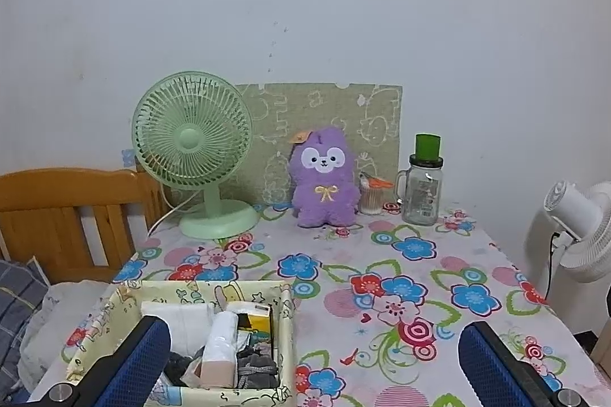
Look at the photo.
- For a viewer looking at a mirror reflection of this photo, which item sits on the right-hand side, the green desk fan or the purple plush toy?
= the green desk fan
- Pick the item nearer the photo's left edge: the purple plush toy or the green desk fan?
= the green desk fan
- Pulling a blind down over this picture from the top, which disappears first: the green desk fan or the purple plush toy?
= the green desk fan
